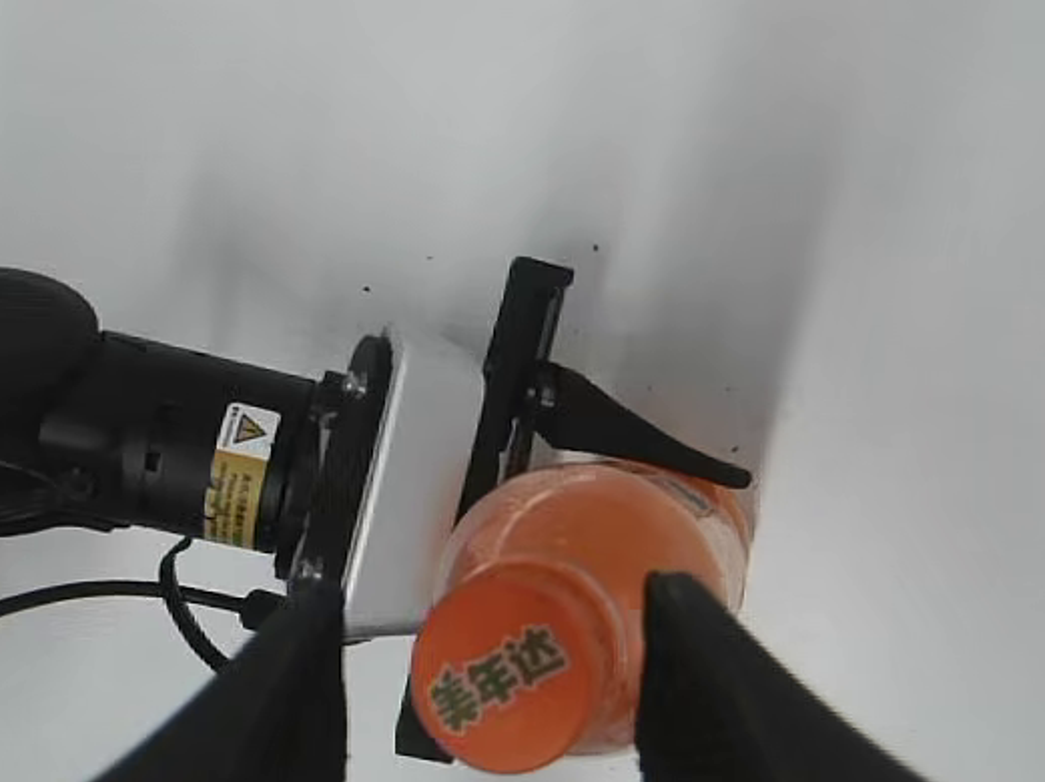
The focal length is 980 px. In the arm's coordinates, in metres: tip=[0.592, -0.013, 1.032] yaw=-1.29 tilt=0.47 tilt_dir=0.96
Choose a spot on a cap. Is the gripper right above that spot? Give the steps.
Cap: at (500, 692)
Where the gripper would land: (535, 613)
Error right in the image ~ -0.004 m
Error up in the image ~ -0.011 m
Image right, in the arm's axes = (cos(yaw), sin(yaw)) = (cos(-1.29), sin(-1.29)) = (0.277, -0.961)
Image up, in the arm's axes = (-sin(yaw), cos(yaw)) = (0.961, 0.277)
Move = error right * image right + error up * image up = -0.004 * (0.277, -0.961) + (-0.011) * (0.961, 0.277) = (-0.012, 0.001) m
Goal = tip + move = (0.592, -0.013) + (-0.012, 0.001) = (0.580, -0.012) m
Distance to move = sqrt((-0.012)**2 + 0.001**2) = 0.012 m
Lined up (within 0.02 m)? 0.012 < 0.02, so yes
